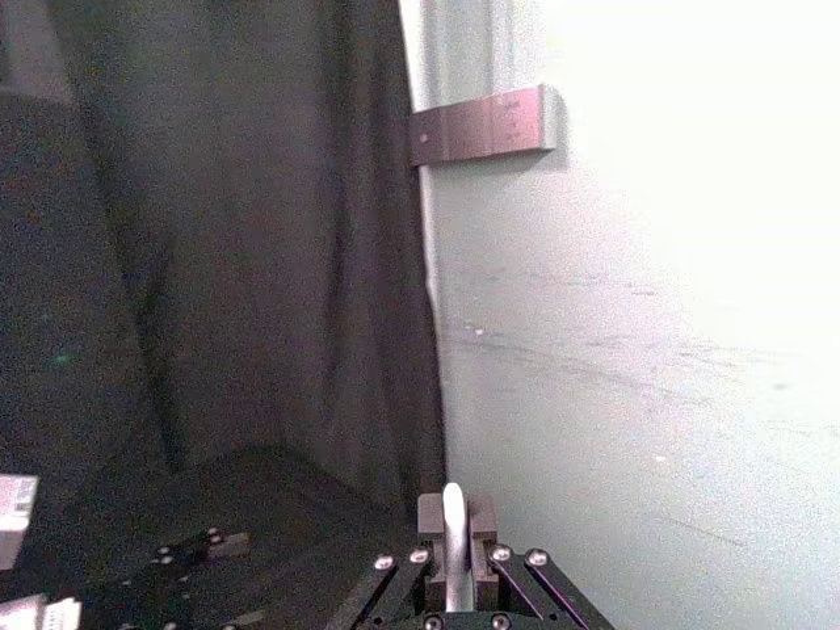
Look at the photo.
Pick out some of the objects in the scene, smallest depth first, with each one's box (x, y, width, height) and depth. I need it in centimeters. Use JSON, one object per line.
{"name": "metal wall bracket", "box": [410, 84, 150, 81], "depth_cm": 71.8}
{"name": "black curtain", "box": [0, 0, 444, 513], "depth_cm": 81.2}

